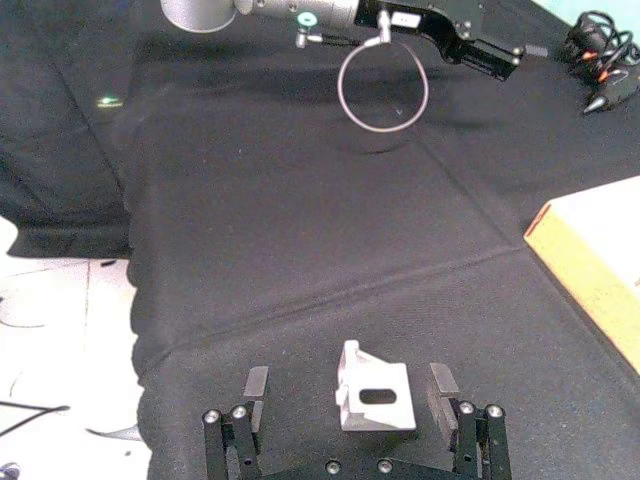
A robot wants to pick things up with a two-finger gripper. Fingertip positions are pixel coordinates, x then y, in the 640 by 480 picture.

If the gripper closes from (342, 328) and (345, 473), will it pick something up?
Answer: Yes

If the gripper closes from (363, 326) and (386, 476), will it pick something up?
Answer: Yes

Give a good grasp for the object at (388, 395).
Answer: [[315, 439], [398, 349]]

